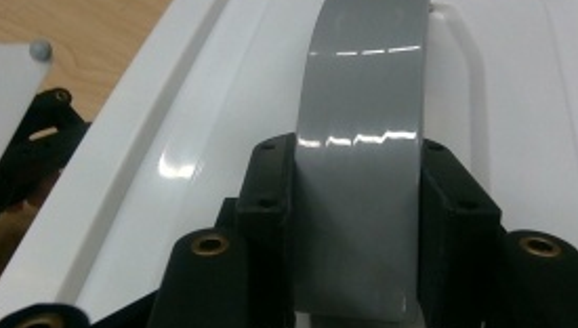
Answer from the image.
**Question:** Which is nearer to the camera, would you say: the surface at column 520, row 101 or the surface at column 38, row 194?
a. the surface at column 520, row 101 b. the surface at column 38, row 194
**Answer:** a

**Question:** Taking 17 cm as the threshold, is the surface at column 131, row 167 beyond it from the camera?
a. No b. Yes
**Answer:** a

**Question:** How far off is the surface at column 347, row 240 from whoever took this picture?
a. 9 cm b. 14 cm
**Answer:** a

**Question:** What's the z-distance of the surface at column 129, row 211 from the camera?
a. 7 cm b. 13 cm c. 27 cm
**Answer:** b

**Question:** How far from the camera would you say the surface at column 253, row 108 is?
a. 14 cm b. 10 cm
**Answer:** a

